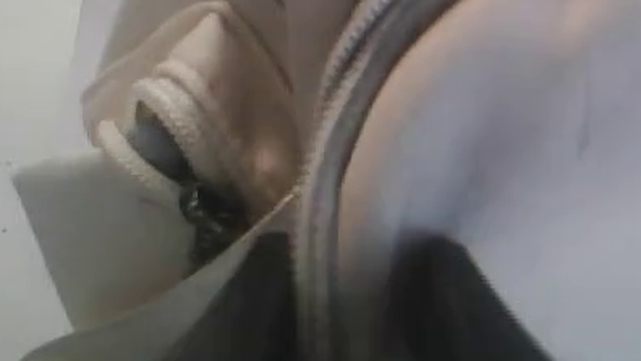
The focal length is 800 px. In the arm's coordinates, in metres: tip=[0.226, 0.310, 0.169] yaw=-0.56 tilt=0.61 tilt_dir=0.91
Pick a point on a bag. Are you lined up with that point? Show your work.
Bag: at (502, 15)
Spot straight below the gripper: (359, 294)
Offset right in the image ≈ 0.018 m
Offset up in the image ≈ 0.039 m
Image right, in the arm's axes = (cos(yaw), sin(yaw)) = (cos(-0.56), sin(-0.56)) = (0.847, -0.531)
Image up, in the arm's axes = (-sin(yaw), cos(yaw)) = (0.531, 0.847)
Move = offset right · image right + offset up · image up = 0.018 · (0.847, -0.531) + 0.039 · (0.531, 0.847) = (0.036, 0.023) m
Goal = tip + move = (0.226, 0.310) + (0.036, 0.023) = (0.262, 0.333) m
Distance to move = √(0.036² + 0.023²) = 0.043 m
Lined up (within 0.02 m)? 0.043 ≥ 0.02, so no
